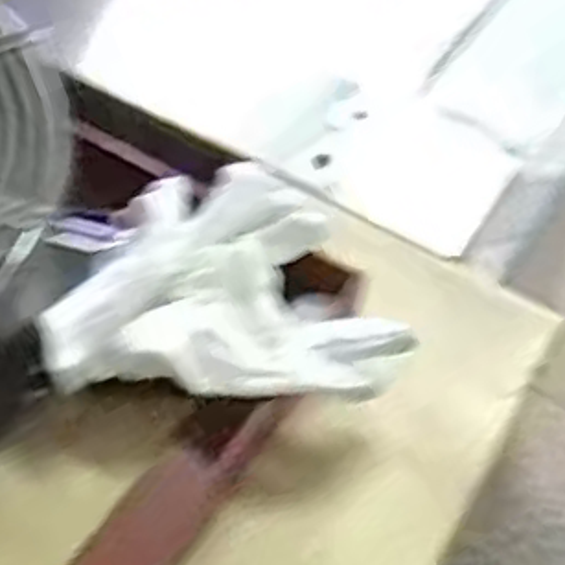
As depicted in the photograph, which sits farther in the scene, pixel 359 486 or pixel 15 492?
pixel 359 486

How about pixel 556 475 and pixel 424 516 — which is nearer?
pixel 424 516

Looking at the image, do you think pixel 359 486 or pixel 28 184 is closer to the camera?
pixel 28 184

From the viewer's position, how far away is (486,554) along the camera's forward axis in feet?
5.038

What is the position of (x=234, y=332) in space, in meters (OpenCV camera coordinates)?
(-0.023, 0.023, 0.487)

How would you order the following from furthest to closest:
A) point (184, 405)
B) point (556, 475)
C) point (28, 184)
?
1. point (556, 475)
2. point (184, 405)
3. point (28, 184)

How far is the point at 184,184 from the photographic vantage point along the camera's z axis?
541 mm

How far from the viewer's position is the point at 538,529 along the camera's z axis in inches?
61.70

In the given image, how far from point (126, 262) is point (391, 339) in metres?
0.133

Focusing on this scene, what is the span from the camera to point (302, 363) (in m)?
0.469

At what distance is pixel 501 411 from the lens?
534 mm

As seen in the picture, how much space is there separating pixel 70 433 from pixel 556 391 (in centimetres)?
152.6

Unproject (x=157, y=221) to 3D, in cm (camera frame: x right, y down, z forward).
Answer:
(-6.4, -3.1, 52.2)

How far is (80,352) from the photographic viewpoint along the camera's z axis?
0.465 metres

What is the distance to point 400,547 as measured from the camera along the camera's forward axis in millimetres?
520

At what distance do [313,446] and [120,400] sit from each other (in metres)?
0.097

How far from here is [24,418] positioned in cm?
47.9

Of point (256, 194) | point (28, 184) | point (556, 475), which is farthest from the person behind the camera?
point (556, 475)

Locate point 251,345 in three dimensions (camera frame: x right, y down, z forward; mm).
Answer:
(-15, 29, 483)

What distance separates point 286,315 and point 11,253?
0.146 meters

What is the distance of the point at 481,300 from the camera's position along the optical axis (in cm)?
59.5

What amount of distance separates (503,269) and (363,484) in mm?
159
